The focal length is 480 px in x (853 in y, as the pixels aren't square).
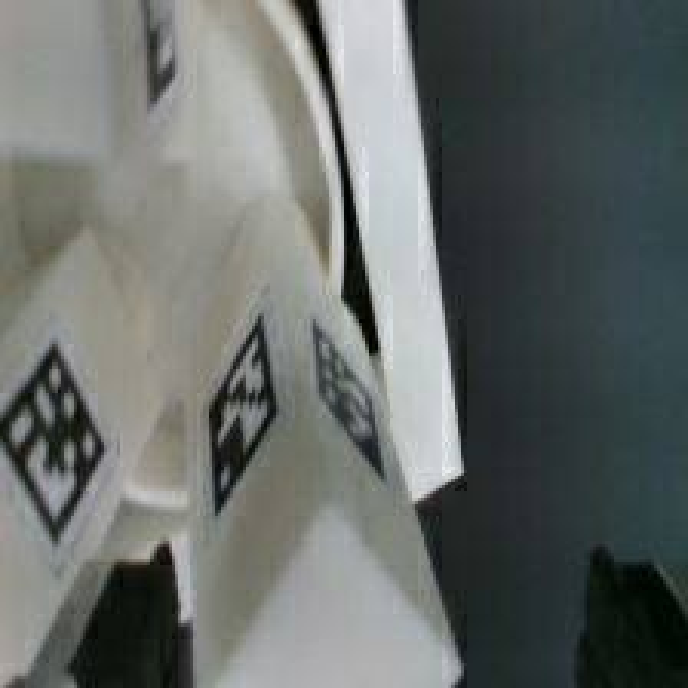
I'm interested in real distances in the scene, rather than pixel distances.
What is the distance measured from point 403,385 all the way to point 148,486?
8.3 cm

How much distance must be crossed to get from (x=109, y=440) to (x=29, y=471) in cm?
2.3

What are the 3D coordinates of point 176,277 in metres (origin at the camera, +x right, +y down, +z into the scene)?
(-0.057, -0.011, 0.160)

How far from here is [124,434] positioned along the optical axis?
135mm

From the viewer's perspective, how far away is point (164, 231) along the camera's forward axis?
0.156 metres

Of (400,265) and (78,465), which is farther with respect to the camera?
(400,265)

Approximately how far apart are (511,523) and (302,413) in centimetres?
14.3

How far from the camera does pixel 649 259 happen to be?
0.184 meters

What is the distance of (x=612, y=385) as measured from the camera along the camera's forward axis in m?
0.196

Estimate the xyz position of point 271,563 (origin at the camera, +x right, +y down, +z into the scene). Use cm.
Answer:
(-1.3, 2.2, 8.5)

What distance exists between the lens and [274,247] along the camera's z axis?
0.127m

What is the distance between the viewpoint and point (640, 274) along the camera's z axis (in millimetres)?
186

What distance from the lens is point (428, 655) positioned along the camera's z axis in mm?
90

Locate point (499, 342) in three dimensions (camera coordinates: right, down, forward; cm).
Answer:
(5.7, 0.1, 18.6)

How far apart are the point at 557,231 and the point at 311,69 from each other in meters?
0.101

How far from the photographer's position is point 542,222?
0.578 feet

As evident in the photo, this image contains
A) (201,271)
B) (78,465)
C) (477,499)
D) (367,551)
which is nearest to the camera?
(367,551)

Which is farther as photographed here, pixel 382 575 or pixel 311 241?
pixel 311 241

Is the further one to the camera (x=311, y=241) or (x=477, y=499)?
(x=477, y=499)

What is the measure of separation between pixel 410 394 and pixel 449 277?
0.036 meters

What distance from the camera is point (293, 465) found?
0.292ft

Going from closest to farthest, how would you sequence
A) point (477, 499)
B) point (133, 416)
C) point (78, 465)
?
point (78, 465)
point (133, 416)
point (477, 499)

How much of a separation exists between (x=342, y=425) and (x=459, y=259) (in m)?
0.091
